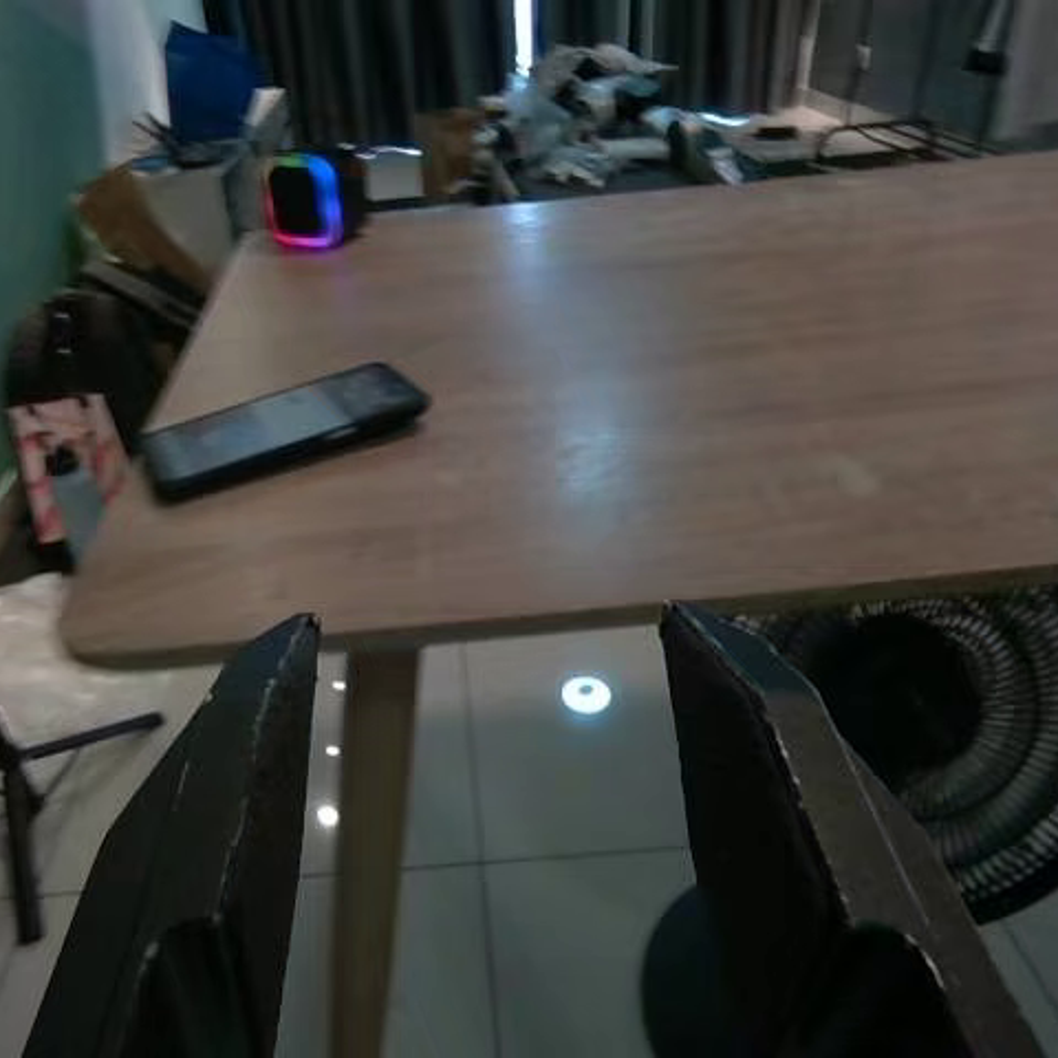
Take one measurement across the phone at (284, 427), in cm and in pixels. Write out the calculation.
Real size ≈ 14.5 cm
Edges: (149, 470), (416, 387)
Size in pixels = √((416 − 149)² + (470 − 387)²) = 280 px
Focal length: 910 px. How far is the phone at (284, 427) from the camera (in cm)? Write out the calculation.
Distance = focal length × real size ÷ size in pixels = 910 × 14.5 ÷ 280 = 47.1 cm
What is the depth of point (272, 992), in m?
0.082
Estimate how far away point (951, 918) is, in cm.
6.5
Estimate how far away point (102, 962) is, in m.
0.065
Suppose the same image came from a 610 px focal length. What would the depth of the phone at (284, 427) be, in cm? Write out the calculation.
Distance = focal length × real size ÷ size in pixels = 610 × 14.5 ÷ 280 = 31.6 cm
